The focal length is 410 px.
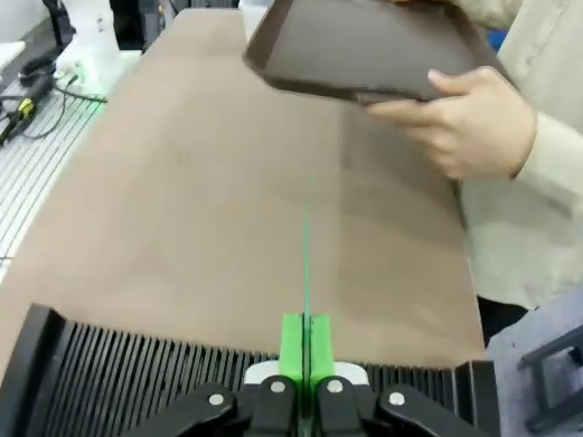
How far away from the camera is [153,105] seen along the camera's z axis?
0.670m

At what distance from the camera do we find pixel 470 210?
54.8 centimetres

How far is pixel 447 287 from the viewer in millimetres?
462

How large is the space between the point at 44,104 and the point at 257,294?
0.858m

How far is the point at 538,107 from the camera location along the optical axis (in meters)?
0.420

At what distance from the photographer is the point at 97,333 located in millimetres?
372

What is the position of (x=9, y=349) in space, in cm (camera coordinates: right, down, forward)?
(-32.7, 14.8, 36.6)

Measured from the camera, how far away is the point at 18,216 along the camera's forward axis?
65.4cm

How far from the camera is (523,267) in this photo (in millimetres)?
509

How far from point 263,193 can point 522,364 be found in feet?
4.277

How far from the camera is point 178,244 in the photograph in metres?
0.480

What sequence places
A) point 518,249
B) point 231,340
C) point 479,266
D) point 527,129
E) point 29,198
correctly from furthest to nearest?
1. point 29,198
2. point 479,266
3. point 518,249
4. point 231,340
5. point 527,129

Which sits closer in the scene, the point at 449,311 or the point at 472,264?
the point at 449,311

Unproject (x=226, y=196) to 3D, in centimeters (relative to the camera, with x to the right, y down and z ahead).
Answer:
(-8.8, -3.0, 53.8)

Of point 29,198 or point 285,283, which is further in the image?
point 29,198

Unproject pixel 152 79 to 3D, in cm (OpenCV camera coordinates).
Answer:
(-27.3, -27.3, 72.8)

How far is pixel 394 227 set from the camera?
0.520 m

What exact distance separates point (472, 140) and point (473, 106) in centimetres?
2.8

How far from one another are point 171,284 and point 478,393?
0.349 m

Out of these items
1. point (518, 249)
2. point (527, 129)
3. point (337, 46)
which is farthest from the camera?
point (518, 249)

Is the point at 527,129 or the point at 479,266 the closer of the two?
the point at 527,129

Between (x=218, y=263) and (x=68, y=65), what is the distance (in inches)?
31.51
